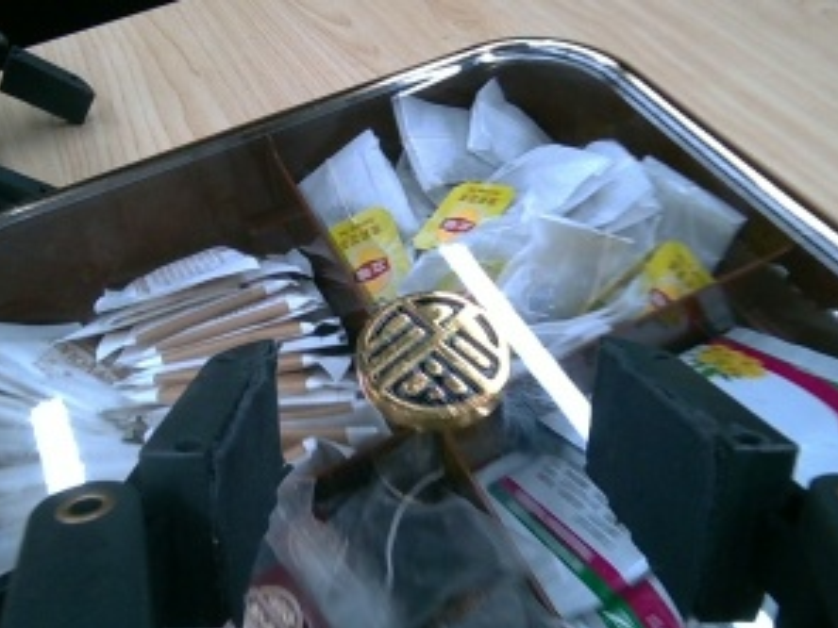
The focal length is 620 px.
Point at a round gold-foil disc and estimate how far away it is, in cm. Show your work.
Pixel: (431, 349)
Opposite edges: (358, 360), (508, 360)
Size in pixels = 508 − 358 = 150 px
Real size ≈ 3.2 cm
Depth = focal length × real size ÷ size in pixels = 620 × 3.2 ÷ 150 = 13.2 cm
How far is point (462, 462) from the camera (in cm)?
14.8
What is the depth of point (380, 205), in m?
0.215
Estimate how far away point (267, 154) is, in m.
0.222
